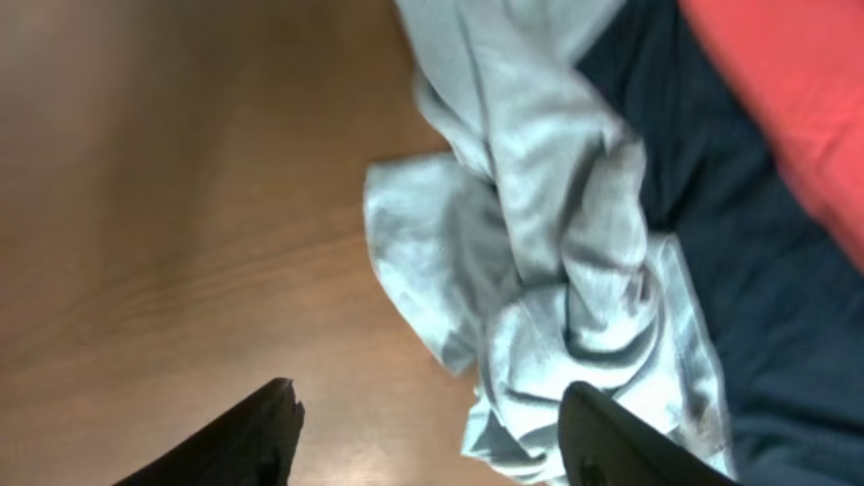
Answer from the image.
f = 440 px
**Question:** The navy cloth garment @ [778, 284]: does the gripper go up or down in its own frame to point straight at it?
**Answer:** down

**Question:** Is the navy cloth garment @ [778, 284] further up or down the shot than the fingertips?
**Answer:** up

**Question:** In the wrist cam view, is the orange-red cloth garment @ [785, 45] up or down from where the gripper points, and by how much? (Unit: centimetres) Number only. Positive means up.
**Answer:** +7.1

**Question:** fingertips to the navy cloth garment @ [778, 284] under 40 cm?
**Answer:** yes

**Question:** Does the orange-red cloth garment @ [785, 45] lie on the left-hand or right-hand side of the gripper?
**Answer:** right

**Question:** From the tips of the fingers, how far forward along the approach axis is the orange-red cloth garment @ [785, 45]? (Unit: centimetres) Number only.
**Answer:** 12.3

